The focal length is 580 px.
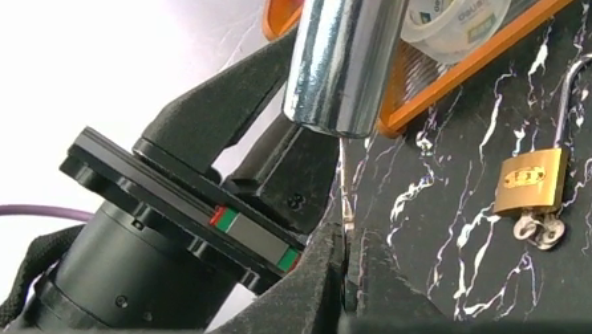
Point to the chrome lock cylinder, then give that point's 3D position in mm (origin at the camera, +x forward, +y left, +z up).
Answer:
[349,45], at (132, -13, 28)

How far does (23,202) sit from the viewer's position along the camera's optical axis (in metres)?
0.69

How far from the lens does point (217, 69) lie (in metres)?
0.79

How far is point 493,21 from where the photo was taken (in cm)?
49.6

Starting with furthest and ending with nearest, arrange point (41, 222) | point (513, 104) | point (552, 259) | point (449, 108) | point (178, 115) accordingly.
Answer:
point (41, 222)
point (449, 108)
point (513, 104)
point (552, 259)
point (178, 115)

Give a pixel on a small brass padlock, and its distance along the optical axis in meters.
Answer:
(534, 180), 0.397 meters

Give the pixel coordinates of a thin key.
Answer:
[345,194]

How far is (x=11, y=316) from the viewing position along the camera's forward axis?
8.89 inches

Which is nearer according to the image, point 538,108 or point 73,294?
point 73,294

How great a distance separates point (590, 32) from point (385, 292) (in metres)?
0.41

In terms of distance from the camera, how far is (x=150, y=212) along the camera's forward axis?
184 mm

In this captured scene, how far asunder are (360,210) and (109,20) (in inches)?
15.29

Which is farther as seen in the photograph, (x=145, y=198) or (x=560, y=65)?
(x=560, y=65)

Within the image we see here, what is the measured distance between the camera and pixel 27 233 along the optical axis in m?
0.69

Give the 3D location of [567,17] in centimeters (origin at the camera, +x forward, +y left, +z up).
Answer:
(45.0, -22.5, 12.4)

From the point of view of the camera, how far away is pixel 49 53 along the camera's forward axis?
71.2 cm

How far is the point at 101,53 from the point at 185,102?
1.970 ft

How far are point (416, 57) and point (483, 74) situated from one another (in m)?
0.11

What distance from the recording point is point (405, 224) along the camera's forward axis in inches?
21.27

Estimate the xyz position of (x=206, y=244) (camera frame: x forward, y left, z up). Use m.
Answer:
(0.183, 0.027, -0.024)
